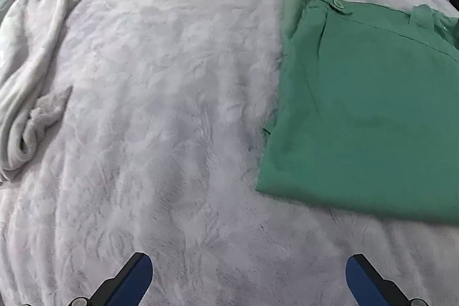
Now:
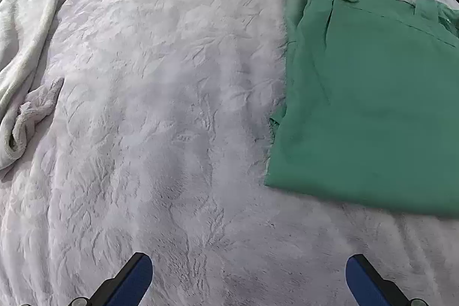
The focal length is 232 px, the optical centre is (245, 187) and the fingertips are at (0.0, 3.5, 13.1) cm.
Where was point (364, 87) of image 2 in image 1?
[354, 97]
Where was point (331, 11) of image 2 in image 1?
[325, 24]
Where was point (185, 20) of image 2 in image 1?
[187, 33]
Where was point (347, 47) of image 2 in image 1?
[338, 59]
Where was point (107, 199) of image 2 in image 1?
[112, 202]
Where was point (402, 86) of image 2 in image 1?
[393, 95]
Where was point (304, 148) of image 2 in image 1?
[294, 157]
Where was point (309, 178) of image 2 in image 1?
[298, 185]
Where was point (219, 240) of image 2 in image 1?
[214, 241]
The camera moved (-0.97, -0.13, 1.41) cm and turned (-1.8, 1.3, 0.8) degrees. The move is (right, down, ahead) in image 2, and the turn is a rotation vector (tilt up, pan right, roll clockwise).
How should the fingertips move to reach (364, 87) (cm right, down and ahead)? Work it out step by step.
Same point in image 1: (354, 97)
Lens distortion: too large to triangulate
Depth ≈ 16.3 cm
Right of the camera ≈ 10.0 cm
Down from the camera ≈ -8.4 cm
From the fingertips = (right, down, depth) - fingertips = (10.0, -8.4, 16.3) - (0.0, 3.5, 13.1) = (10.0, -11.9, 3.2) cm
Would closing now pinch that exact spot? no
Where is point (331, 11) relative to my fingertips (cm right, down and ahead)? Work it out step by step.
Same point in image 1: (325, 24)
Lens distortion: too large to triangulate
Depth ≈ 18.0 cm
Right of the camera ≈ 9.2 cm
Down from the camera ≈ -18.7 cm
From the fingertips = (right, down, depth) - fingertips = (9.2, -18.7, 18.0) - (0.0, 3.5, 13.1) = (9.2, -22.2, 4.9) cm
Would closing now pinch that exact spot? no
